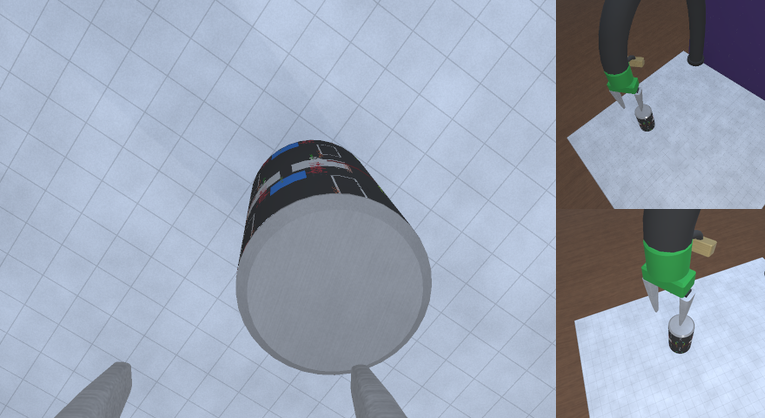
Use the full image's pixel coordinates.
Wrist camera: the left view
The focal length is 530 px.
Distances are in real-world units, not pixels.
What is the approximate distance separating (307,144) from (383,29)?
0.230 feet

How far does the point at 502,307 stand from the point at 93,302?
0.782 feet

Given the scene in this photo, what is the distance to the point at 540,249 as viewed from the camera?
0.302m

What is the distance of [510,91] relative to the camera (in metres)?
0.277

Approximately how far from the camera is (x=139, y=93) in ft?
0.909

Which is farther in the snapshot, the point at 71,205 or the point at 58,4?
the point at 71,205

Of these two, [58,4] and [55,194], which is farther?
[55,194]

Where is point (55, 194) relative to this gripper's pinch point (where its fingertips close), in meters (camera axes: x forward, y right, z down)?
(0.138, -0.111, -0.056)

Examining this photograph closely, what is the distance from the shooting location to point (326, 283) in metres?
0.174

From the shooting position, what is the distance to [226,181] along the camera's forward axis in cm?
29.0

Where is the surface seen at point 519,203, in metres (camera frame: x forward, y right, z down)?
(0.294, 0.133, -0.003)

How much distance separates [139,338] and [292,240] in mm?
182

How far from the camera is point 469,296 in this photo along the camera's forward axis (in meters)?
0.309

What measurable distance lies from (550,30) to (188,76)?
0.185 m

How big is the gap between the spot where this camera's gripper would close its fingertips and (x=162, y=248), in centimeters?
15.9

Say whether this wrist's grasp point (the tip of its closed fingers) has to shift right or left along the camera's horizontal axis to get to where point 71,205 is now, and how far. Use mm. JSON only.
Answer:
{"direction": "left", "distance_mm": 103}

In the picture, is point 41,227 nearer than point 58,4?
No

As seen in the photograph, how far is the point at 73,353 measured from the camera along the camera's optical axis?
1.045 ft

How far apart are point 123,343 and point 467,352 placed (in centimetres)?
20.5

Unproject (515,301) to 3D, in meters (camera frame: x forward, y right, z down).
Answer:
(0.310, 0.138, 0.054)

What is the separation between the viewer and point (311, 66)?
0.274m

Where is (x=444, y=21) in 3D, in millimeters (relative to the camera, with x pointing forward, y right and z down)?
(268, 84, -94)

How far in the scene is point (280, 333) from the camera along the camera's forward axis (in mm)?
179

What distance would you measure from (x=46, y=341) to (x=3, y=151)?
11.4 centimetres
